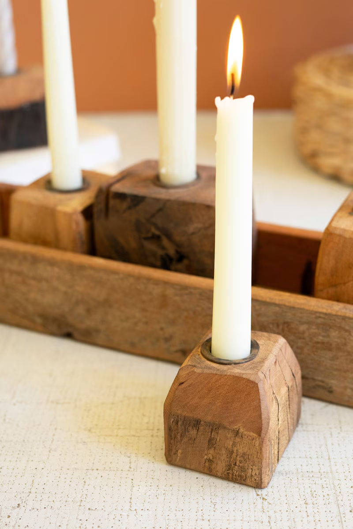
Question: Quick one: the wooden candle holder block @ x=158, y=221 or the candle flame @ x=234, y=57, which is farther out from the camera?
Answer: The wooden candle holder block is the farther one.

Question: Planning a pinch grasp on the candle flame @ x=234, y=57: how wide is it (millimetres)?
Answer: roughly 7 mm

Question: If you measured the lit white taper candle @ x=233, y=213 with a tape, what would you get along its longest side (millimetres)?
Answer: I'd put the lit white taper candle @ x=233, y=213 at 184 mm.

Question: Which object is bigger overall: the wooden candle holder block @ x=158, y=221 or the metal ring insert in holder @ x=223, y=360?
Answer: The bigger one is the wooden candle holder block.

Question: Quick question, how long is the candle flame @ x=234, y=57 (millimetres)?
Answer: I make the candle flame @ x=234, y=57 about 43 mm.

Question: What width must the gripper clear to close on the lit white taper candle @ x=233, y=213 (millimetres)?
Answer: Around 19 mm, I'd say.

